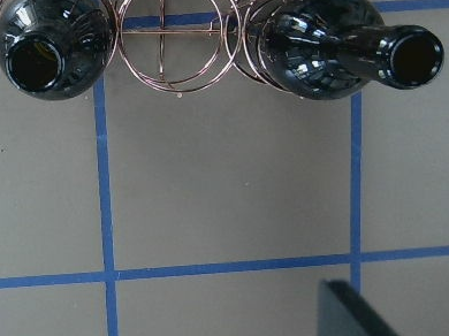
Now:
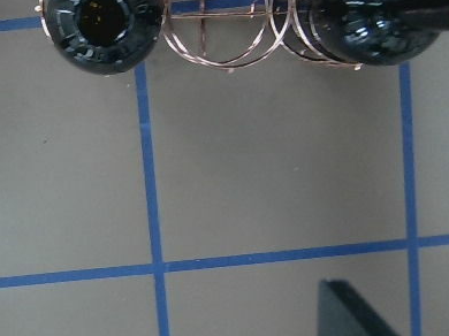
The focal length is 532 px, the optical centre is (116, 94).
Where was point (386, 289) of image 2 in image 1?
hidden
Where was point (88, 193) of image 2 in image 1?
[43, 202]
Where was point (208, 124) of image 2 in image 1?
[164, 138]
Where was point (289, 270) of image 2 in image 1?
[237, 281]
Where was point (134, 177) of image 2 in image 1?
[89, 188]
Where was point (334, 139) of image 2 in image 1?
[285, 157]
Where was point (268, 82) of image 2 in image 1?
[224, 99]
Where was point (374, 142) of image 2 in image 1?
[324, 160]
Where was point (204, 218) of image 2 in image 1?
[156, 228]
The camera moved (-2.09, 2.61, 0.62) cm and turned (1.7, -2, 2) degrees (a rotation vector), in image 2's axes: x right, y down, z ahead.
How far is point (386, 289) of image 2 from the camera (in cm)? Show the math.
In image 1: hidden, so can't triangulate
Depth by eye ≈ 49.8 cm
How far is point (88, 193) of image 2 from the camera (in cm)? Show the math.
In image 1: (43, 202)
Lens distortion: small
Without the rotation = (43, 202) rotated by (-1.7, 2, -2) degrees = (66, 220)
Parallax in y = 220 − 193 = 27 px
Pixels from centre = 220 − 94 = 126 px
Depth = (focal length × move down − pixels from centre × move ahead) ÷ parallax = (532 × 2.61 − 126 × 0.62) ÷ 27 = (1388.52 − 78.12) ÷ 27 = 1310.4 ÷ 27 = 48.5 cm
